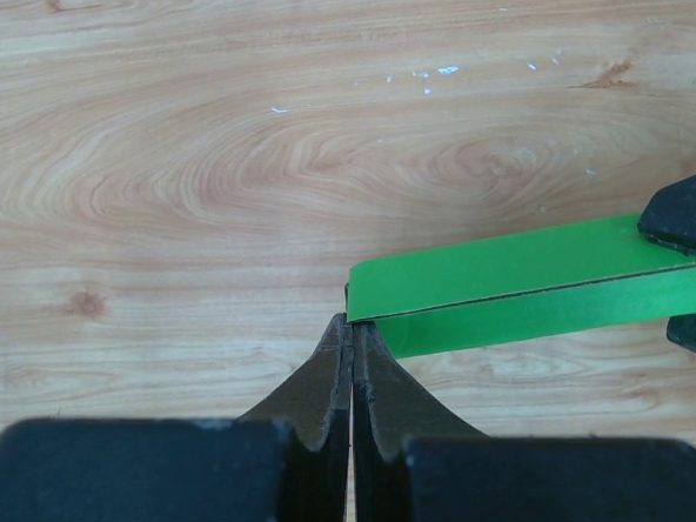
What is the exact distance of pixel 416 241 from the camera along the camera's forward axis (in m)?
0.23

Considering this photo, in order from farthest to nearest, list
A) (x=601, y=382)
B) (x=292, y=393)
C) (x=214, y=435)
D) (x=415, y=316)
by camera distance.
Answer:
(x=601, y=382) > (x=415, y=316) > (x=292, y=393) > (x=214, y=435)

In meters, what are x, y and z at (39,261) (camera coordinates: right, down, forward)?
(-0.143, 0.000, 0.237)

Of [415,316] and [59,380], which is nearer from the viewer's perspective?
[415,316]

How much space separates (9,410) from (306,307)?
14.7cm

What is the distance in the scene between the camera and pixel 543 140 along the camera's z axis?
0.23 m

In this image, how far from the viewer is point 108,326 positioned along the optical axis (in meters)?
0.23

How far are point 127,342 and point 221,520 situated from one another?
226mm

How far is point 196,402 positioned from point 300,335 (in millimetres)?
57

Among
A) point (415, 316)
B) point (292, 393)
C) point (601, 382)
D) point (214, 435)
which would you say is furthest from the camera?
point (601, 382)

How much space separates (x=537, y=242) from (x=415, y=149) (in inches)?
4.06

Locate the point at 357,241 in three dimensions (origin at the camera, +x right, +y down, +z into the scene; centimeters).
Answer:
(0.5, -0.9, 23.1)

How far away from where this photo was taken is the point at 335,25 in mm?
233

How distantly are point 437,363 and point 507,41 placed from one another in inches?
5.88

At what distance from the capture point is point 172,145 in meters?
0.23

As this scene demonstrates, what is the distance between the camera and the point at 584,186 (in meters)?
0.23

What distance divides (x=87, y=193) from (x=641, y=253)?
0.23 metres

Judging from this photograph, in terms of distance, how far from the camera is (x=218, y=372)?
232 mm

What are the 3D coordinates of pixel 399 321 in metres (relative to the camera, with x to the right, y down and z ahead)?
(0.014, 0.016, 0.136)

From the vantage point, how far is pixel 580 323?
0.13 metres

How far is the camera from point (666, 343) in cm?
22.4

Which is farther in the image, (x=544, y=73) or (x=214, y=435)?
(x=544, y=73)
